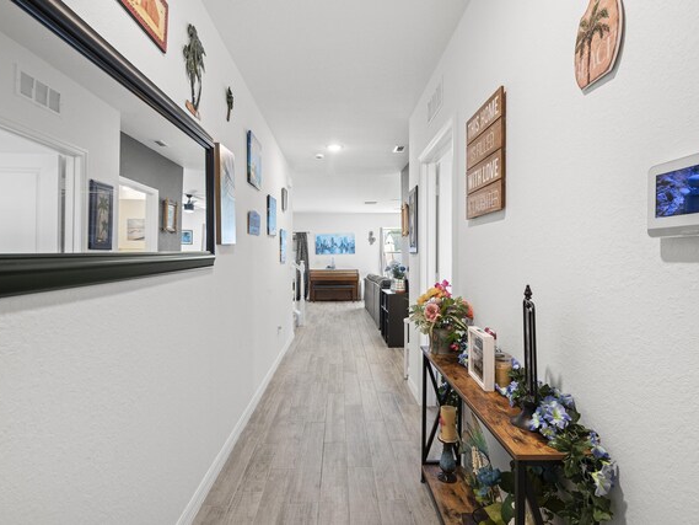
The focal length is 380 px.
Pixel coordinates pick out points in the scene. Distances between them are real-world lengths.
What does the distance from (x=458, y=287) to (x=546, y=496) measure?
116cm

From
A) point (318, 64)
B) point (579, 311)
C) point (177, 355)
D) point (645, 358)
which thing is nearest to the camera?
point (645, 358)

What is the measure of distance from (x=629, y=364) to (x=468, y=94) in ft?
5.03

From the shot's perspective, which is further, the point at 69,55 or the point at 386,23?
the point at 386,23

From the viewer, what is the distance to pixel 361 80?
9.11ft

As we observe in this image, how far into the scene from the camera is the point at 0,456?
0.71 metres

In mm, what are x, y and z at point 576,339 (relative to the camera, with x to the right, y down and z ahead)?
(626, 214, 1070)

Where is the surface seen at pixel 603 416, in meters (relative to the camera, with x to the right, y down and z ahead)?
(0.63, 0.38, 0.96)

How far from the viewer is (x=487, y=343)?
1376 mm

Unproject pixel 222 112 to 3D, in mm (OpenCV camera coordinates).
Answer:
(-756, -893, 2224)

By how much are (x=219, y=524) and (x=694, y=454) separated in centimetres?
175

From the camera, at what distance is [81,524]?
0.94 meters

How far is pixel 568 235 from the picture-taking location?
110cm

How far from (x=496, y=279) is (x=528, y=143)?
0.57m

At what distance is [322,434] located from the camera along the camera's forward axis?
2.56m

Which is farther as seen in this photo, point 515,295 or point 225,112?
point 225,112

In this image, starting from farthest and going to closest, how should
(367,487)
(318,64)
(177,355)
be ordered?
(318,64), (367,487), (177,355)

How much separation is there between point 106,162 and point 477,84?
162cm

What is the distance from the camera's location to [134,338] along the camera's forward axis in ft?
3.98

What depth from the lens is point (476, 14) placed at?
182cm

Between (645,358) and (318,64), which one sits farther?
(318,64)

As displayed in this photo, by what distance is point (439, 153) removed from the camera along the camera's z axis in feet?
9.11

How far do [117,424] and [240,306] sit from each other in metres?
1.48
